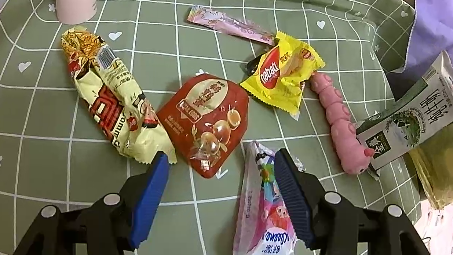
**Would the orange plastic wrapper near <204, 117> need a longer hook than the pink wrapper near <200, 14> to pull it in to the camera?**
no

**Using top-left origin pixel coordinates, which of the pink wrapper near <200, 14> or the orange plastic wrapper near <204, 117> has the minimum vertical coordinate?**
the pink wrapper

**Sorting items by how far they are from the camera, farthest first, does the pink wrapper near <200, 14> come after the orange plastic wrapper near <204, 117>?**
no

